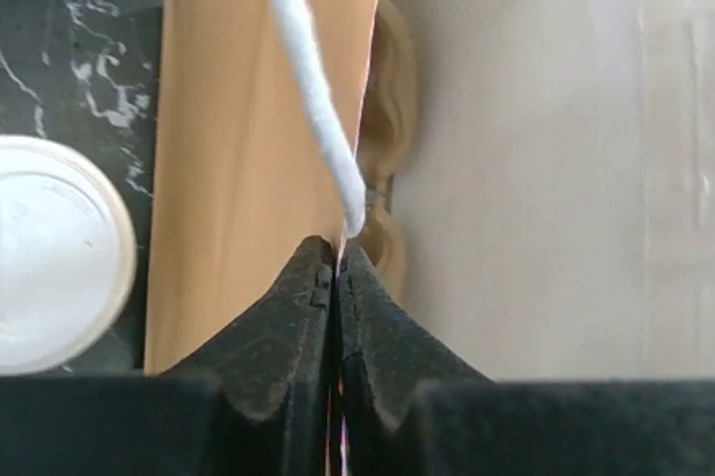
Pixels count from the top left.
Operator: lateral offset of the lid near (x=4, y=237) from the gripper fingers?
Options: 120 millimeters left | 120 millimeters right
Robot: 120 millimeters left
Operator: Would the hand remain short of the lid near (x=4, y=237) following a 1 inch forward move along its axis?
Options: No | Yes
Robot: Yes
